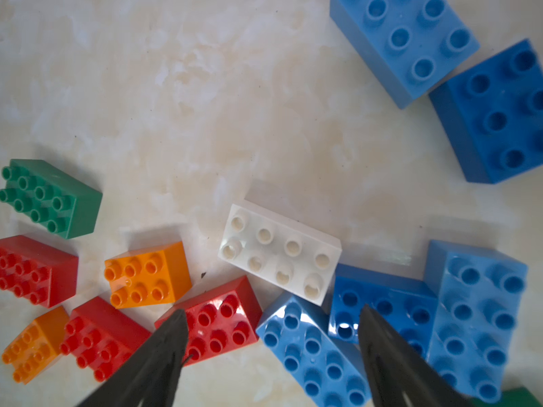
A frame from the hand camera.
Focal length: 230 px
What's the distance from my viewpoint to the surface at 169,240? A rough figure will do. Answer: 16 cm
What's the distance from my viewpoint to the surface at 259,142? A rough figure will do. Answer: 14 cm
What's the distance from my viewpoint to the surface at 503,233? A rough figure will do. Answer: 12 cm
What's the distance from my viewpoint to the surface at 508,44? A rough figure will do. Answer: 11 cm
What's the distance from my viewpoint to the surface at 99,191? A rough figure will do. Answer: 18 cm
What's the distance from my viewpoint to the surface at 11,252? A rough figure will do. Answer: 18 cm
